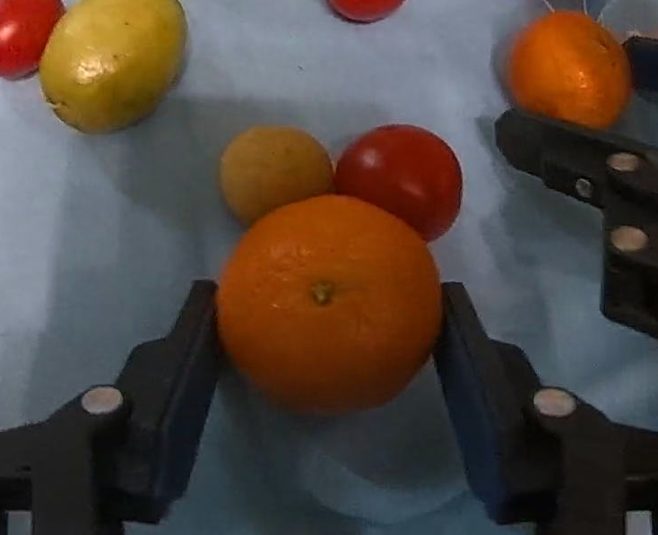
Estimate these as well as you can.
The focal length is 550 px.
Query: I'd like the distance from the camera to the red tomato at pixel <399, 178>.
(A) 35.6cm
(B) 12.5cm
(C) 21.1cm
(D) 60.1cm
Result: (B) 12.5cm
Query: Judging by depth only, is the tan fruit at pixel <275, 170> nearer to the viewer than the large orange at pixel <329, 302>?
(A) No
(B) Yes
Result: (A) No
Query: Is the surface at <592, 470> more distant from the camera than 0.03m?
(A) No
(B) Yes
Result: (B) Yes
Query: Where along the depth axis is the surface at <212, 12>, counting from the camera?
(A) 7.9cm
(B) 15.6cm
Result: (B) 15.6cm
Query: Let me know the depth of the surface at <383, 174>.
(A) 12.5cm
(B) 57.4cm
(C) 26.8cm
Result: (A) 12.5cm
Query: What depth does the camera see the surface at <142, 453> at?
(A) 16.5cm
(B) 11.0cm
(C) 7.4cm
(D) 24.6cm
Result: (C) 7.4cm
